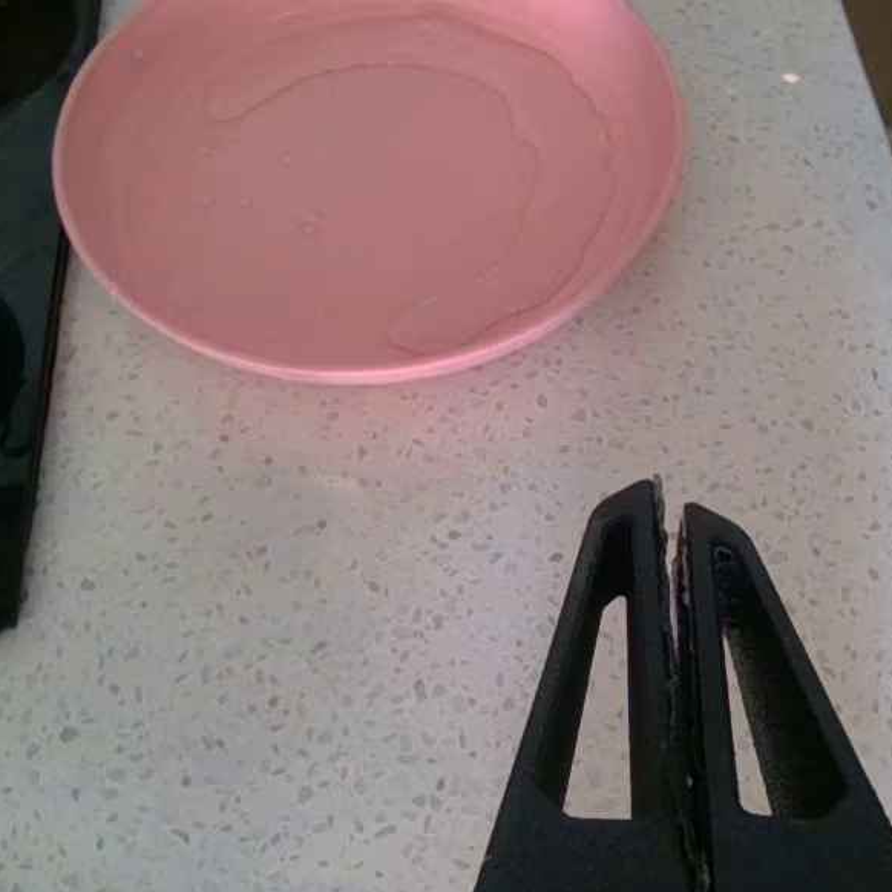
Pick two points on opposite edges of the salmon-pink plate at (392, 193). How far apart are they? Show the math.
Real span ≈ 19.6 cm
Edge pixels: (54, 193), (676, 193)
Apparent span = 676 − 54 = 622 px
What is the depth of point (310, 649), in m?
0.281
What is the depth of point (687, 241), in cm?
34.8
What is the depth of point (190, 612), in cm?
28.6
